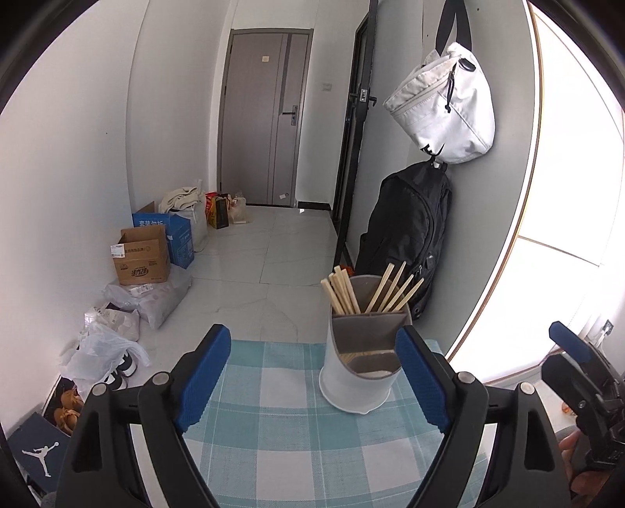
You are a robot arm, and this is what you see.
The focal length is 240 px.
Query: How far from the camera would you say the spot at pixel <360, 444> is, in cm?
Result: I'd estimate 26.4 cm.
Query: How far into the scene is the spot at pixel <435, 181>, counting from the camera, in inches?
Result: Looks like 19.1 in.
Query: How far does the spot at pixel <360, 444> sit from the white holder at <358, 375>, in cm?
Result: About 12.1 cm.
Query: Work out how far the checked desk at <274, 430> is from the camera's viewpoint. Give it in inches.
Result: Around 10.8 in.
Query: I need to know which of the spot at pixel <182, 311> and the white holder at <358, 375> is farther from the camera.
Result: The spot at pixel <182, 311> is farther.
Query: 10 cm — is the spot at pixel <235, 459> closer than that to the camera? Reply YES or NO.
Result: NO.
